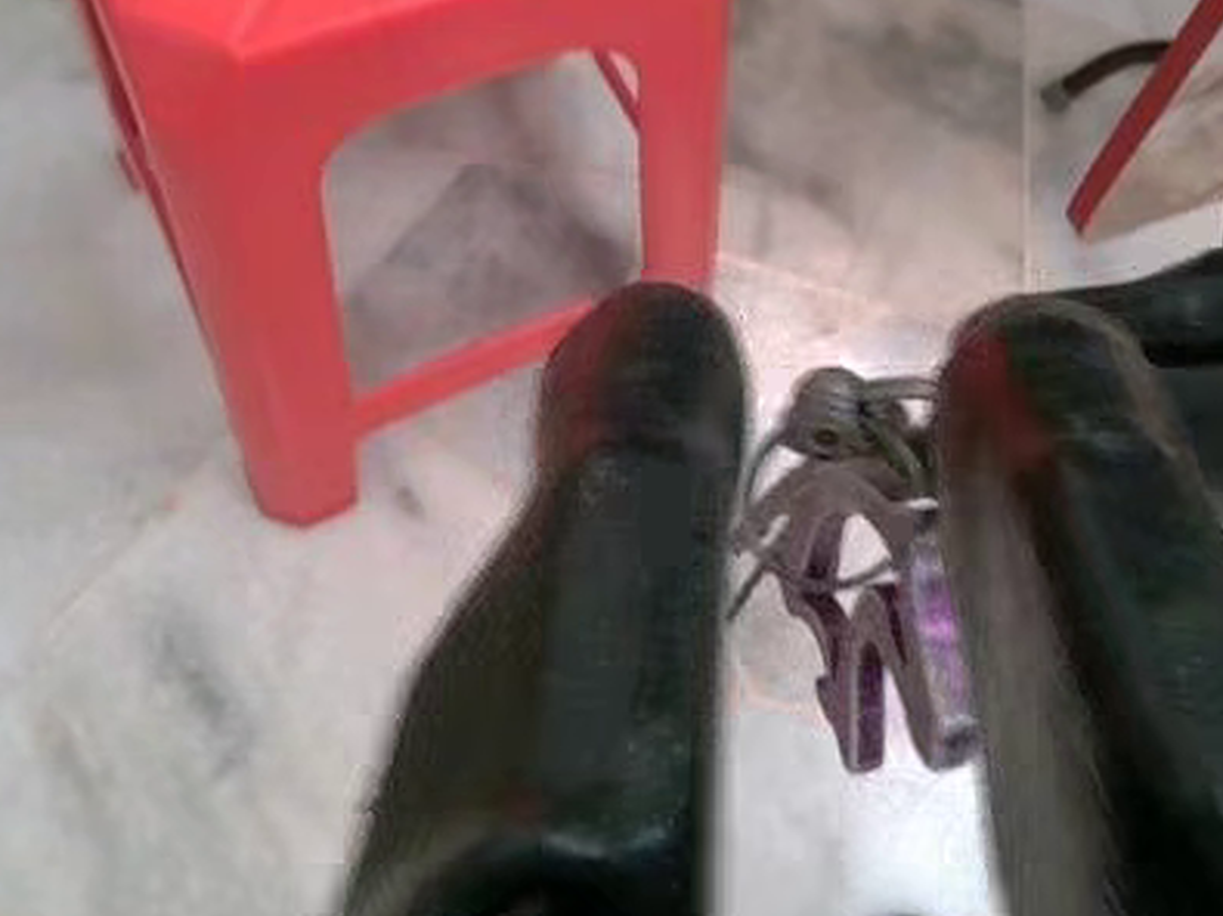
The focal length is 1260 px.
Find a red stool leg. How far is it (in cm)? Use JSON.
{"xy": [249, 224], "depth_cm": 55.5}
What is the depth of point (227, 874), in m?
0.740
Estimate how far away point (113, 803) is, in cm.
74.6
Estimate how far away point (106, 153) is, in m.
0.928
